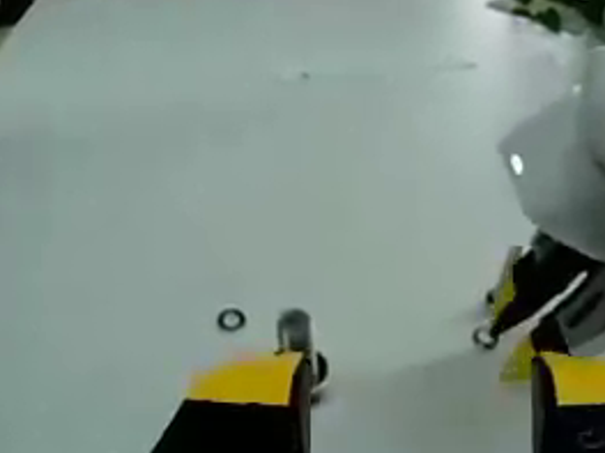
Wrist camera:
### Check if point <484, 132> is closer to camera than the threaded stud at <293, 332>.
No.

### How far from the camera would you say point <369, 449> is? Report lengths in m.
0.262

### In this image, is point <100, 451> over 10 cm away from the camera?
Yes.

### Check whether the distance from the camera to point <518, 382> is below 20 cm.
No.

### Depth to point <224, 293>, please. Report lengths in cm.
35.1

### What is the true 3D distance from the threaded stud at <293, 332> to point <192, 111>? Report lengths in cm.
36.3

